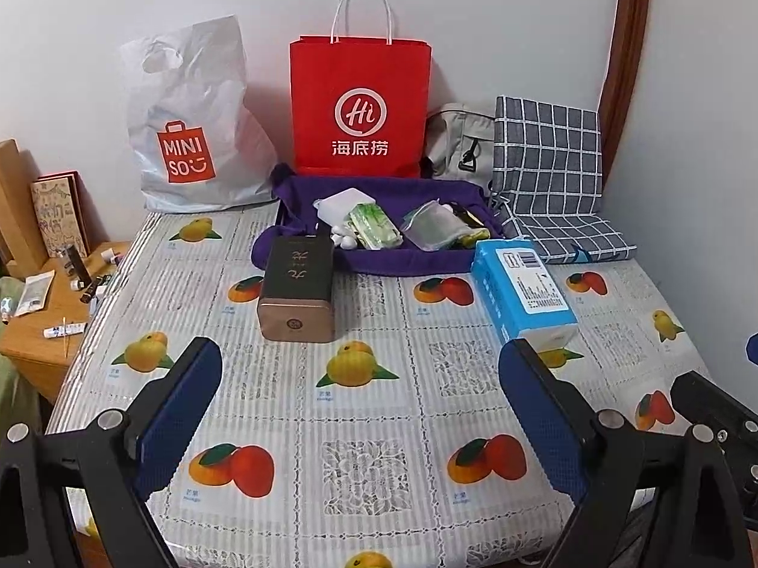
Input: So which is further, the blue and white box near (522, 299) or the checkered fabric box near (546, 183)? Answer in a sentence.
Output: The checkered fabric box is further away.
